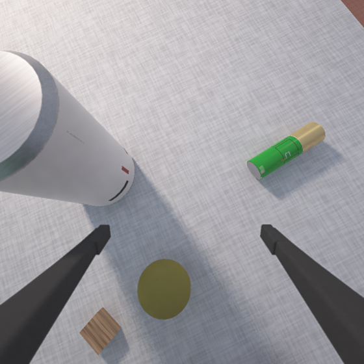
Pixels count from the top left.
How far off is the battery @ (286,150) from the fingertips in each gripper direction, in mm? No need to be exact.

right 89 millimetres; up 39 millimetres; forward 69 millimetres

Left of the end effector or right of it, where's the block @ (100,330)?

left

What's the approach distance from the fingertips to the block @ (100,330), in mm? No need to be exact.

13 millimetres

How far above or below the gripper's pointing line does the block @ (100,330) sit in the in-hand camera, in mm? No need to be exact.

down 103 millimetres

